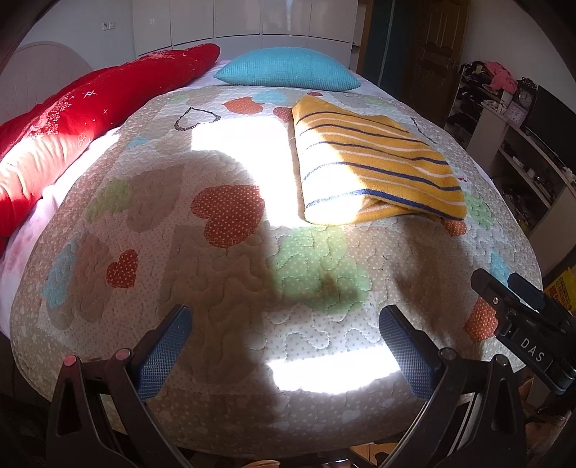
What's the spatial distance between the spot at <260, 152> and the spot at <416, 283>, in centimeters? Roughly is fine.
27 cm.
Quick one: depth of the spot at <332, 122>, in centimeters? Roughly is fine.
26 cm.
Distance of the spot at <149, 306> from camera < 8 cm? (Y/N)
N.
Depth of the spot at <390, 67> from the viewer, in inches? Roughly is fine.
85 in.
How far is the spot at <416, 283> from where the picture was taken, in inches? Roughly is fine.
7 in.
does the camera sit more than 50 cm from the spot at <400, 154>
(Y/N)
N.
